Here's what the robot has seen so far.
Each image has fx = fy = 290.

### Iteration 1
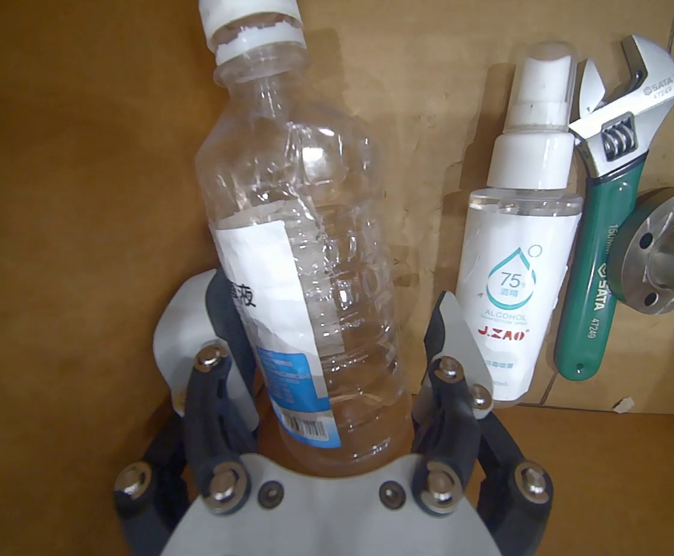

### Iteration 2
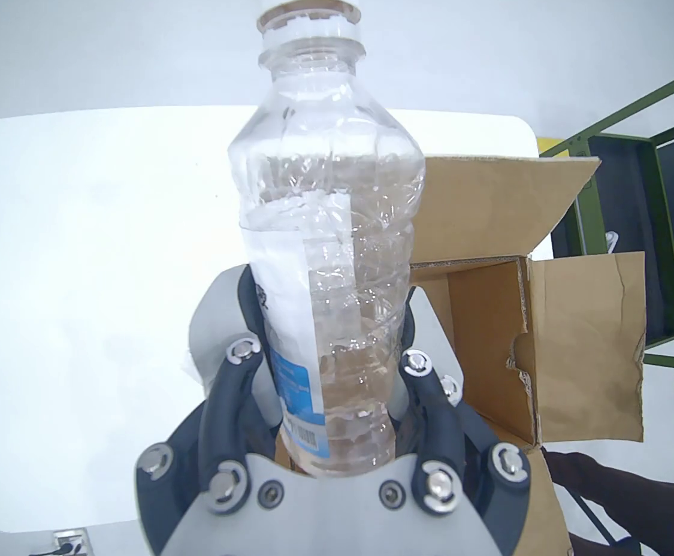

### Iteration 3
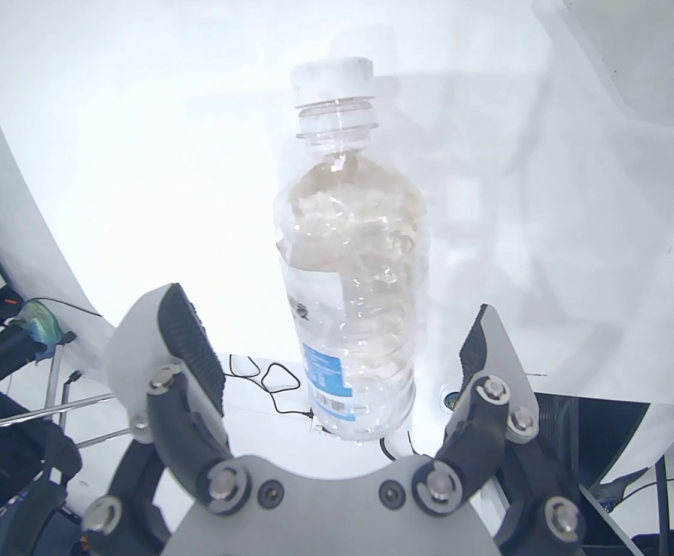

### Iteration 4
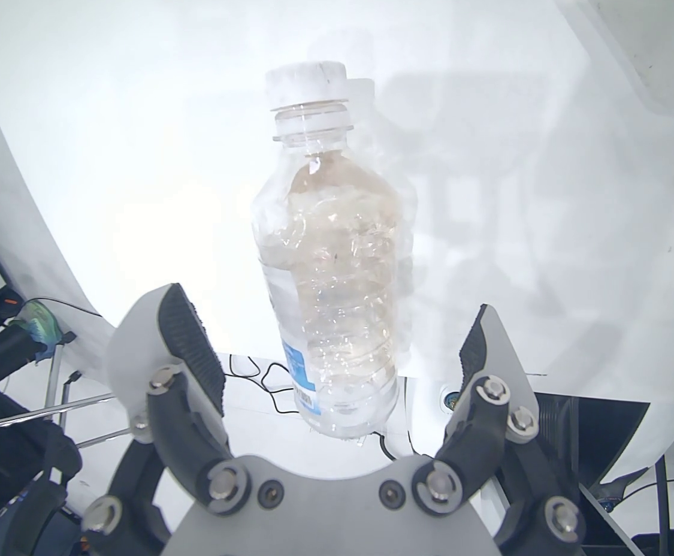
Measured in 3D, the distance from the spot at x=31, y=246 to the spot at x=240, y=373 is 108.8 centimetres.
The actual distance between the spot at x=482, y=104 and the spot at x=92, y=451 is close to 304.9 centimetres.
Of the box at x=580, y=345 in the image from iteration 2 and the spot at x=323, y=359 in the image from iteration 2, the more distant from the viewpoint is the box at x=580, y=345 in the image from iteration 2.
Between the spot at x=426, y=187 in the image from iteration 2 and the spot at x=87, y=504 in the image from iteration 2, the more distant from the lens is the spot at x=87, y=504 in the image from iteration 2.
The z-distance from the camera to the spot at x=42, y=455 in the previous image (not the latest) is 98.7 centimetres.
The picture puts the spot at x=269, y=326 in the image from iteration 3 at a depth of 21.9 centimetres.
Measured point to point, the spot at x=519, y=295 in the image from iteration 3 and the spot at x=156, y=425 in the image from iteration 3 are 18.3 centimetres apart.
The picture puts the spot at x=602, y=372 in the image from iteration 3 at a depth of 17.8 centimetres.
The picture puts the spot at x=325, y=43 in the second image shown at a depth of 7.8 centimetres.
